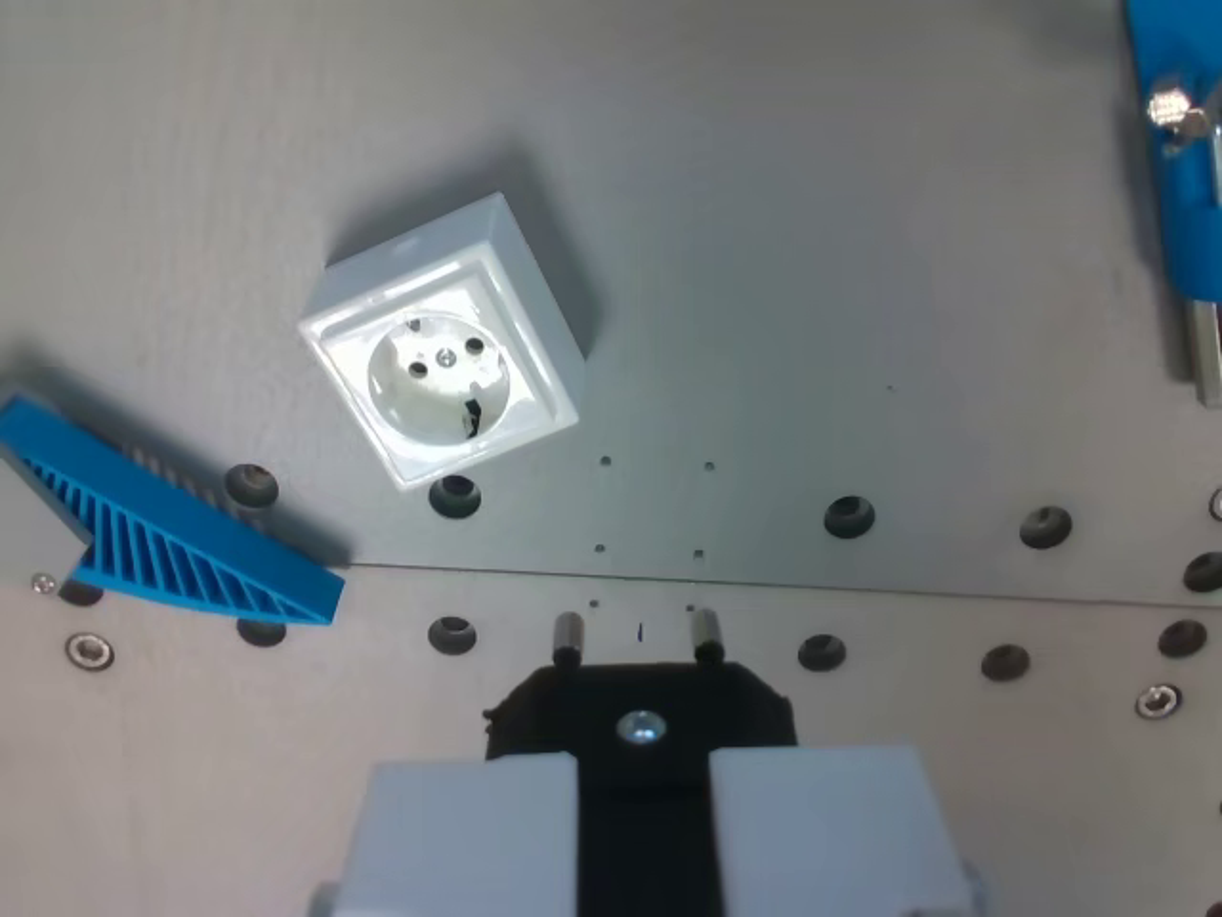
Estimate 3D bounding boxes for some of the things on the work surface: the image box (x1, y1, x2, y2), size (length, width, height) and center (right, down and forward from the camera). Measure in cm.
1. white power socket: [300, 195, 584, 489]; [6.2, 6.0, 5.2]; [-4.7, -3.8, 35.3] cm

